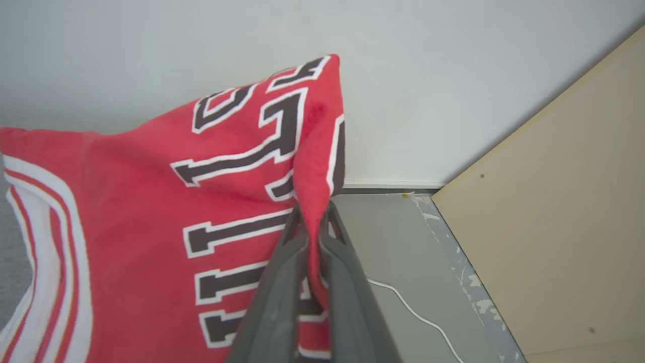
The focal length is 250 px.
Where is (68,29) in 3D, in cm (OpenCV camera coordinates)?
(-30.1, -20.0, 27.2)

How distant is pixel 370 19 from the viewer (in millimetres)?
366

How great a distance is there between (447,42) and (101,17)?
506 millimetres

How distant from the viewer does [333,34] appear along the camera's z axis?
368 millimetres

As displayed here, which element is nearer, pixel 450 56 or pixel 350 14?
pixel 350 14

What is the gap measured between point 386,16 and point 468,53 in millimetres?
192

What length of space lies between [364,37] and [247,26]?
6.98 inches

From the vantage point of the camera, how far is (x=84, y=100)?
1.101ft

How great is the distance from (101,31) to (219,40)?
0.138m

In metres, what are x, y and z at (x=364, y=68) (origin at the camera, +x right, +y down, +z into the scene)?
(0.073, -0.227, 0.425)

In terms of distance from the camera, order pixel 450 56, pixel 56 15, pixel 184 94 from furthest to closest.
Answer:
pixel 450 56 > pixel 184 94 > pixel 56 15

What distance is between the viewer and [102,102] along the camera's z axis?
13.60 inches

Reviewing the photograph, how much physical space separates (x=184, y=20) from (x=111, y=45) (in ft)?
0.319

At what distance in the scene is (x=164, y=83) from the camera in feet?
1.156

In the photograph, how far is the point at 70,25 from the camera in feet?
0.887

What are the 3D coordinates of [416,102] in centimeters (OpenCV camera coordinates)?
(19.8, -20.3, 51.6)

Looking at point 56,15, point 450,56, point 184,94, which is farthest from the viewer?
point 450,56

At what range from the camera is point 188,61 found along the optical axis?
341 millimetres

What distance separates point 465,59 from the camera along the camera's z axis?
1.508ft

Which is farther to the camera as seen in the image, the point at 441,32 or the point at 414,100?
the point at 414,100

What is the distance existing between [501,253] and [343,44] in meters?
0.632

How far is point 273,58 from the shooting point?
1.219 feet

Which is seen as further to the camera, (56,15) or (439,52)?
(439,52)
